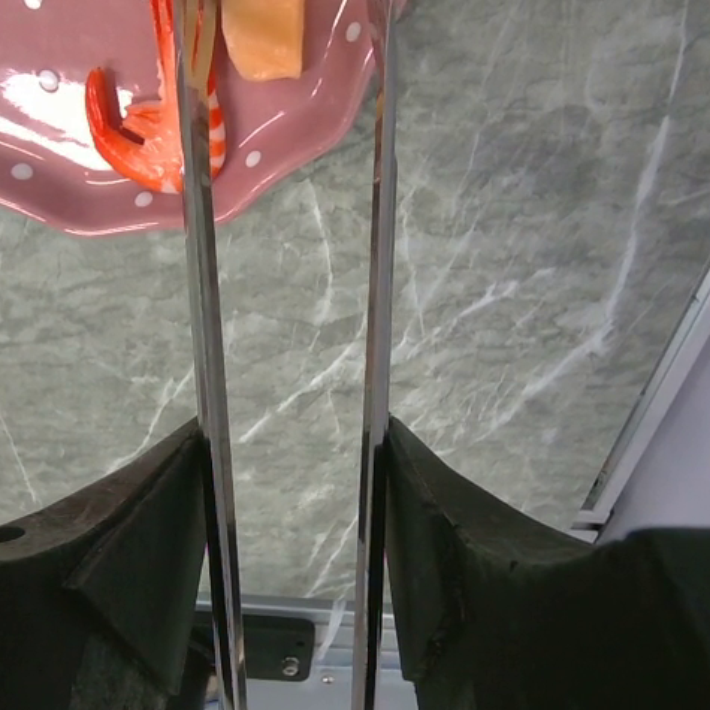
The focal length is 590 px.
[INFO] distance, fingertips to the pink plate @ (51, 202) (centimeters): 13.1
[INFO] the food @ (133, 127) L/R of the fingertips: left
[INFO] TCP approach distance the food @ (133, 127) (centimeters): 10.4
